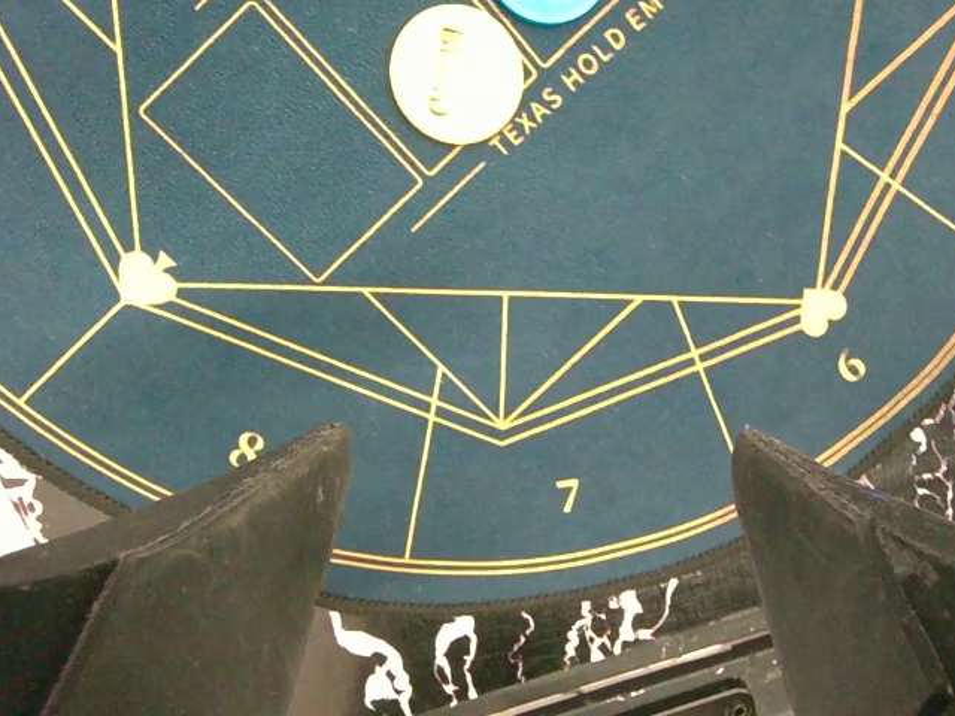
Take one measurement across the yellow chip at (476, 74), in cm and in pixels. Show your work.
Real size ≈ 5.1 cm
Opposite edges: (390, 74), (523, 74)
Size in pixels = 523 - 390 = 133 px
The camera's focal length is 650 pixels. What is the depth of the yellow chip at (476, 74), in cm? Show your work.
Distance from the camera = focal length · real size / size in pixels = 650 · 5.1 / 133 = 24.9 cm
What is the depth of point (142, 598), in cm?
7.5
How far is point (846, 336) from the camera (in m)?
0.31
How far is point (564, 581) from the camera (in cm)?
31.5
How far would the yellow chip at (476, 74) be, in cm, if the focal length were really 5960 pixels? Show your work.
Distance from the camera = focal length · real size / size in pixels = 5960 · 5.1 / 133 = 228.5 cm
